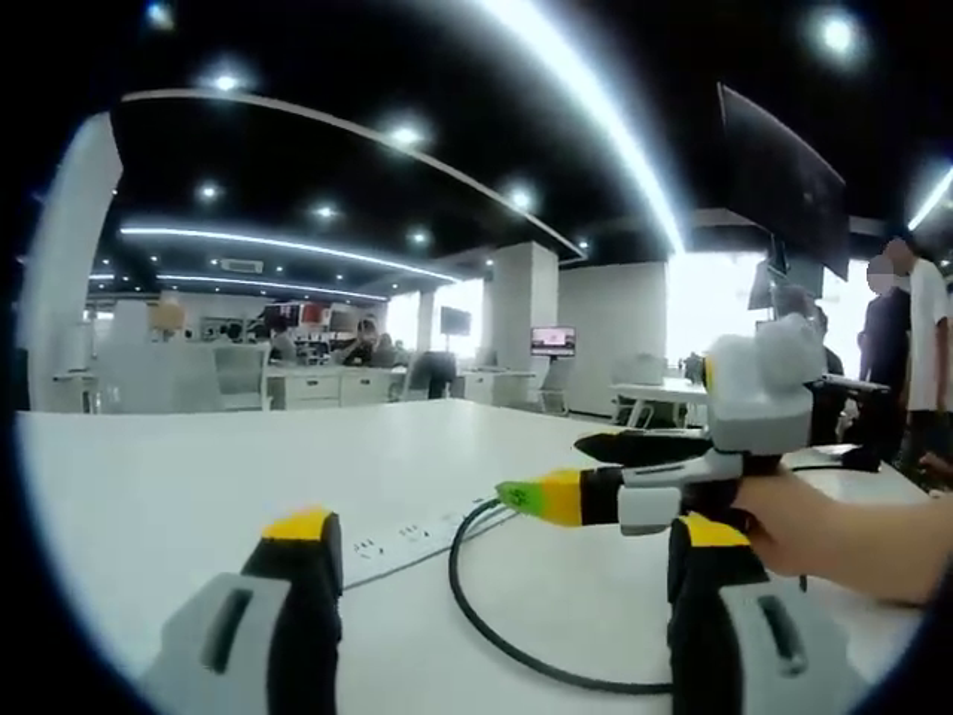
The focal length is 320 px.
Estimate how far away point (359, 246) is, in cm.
472.1
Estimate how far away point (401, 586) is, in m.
0.157
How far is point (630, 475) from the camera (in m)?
0.145
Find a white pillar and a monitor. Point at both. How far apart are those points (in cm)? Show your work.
White pillar: pixel (527, 267), depth ≈ 423.3 cm
Monitor: pixel (547, 341), depth ≈ 408.4 cm
Gap across the image ≈ 108.6 cm
Depth gap = 423.3 - 408.4 = 14.9 cm
Straight-line distance = √(gap across the image² + depth gap²) = √(108.6² + 14.9²) = 109.6 cm
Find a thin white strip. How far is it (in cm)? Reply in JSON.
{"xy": [428, 160], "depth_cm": 231.7}
